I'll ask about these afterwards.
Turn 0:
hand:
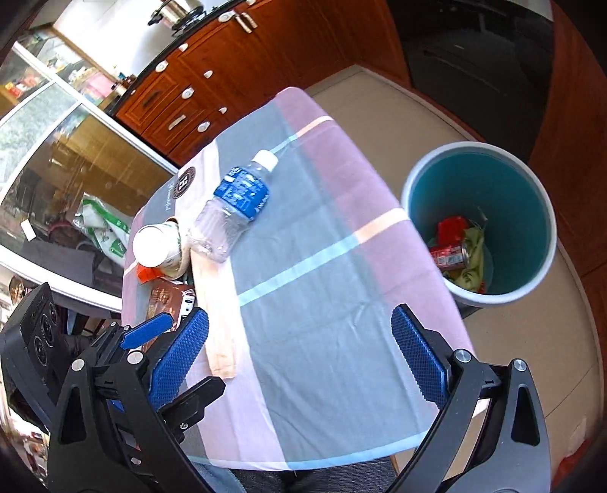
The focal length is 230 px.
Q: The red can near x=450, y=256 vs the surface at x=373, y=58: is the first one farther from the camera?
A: no
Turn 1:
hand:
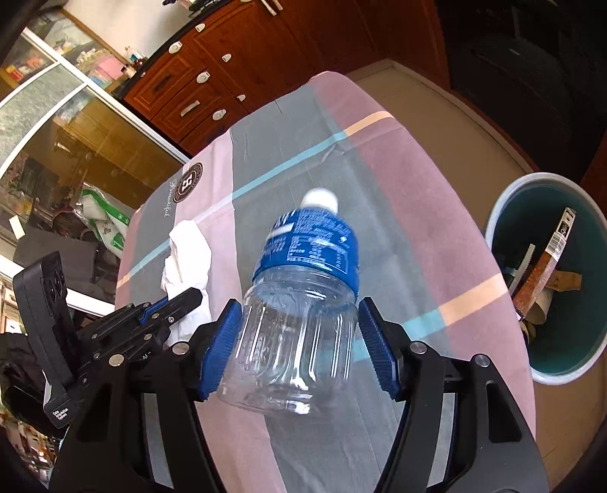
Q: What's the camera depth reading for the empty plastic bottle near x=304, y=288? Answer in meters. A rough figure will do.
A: 0.11 metres
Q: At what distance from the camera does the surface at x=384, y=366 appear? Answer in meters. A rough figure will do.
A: 0.07 metres
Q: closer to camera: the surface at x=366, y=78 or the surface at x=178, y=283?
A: the surface at x=178, y=283
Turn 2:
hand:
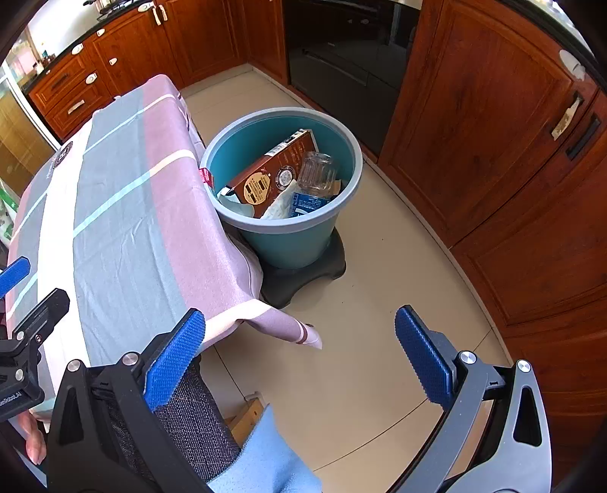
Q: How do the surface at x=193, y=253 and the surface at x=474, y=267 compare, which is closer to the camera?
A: the surface at x=193, y=253
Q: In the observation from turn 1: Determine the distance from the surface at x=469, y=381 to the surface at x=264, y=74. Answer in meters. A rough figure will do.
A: 1.23 metres
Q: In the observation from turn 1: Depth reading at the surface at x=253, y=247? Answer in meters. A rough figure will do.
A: 0.23 metres
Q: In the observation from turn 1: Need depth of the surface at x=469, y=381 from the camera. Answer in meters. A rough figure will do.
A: 0.06 metres
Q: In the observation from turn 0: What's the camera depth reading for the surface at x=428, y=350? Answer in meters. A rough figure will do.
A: 0.07 metres
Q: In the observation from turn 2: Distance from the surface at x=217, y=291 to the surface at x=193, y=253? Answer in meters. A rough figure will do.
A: 0.04 metres
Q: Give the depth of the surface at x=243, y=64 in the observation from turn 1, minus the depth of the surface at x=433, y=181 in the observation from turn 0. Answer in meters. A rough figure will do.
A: 0.51 metres
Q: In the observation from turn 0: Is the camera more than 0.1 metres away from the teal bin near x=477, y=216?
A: yes
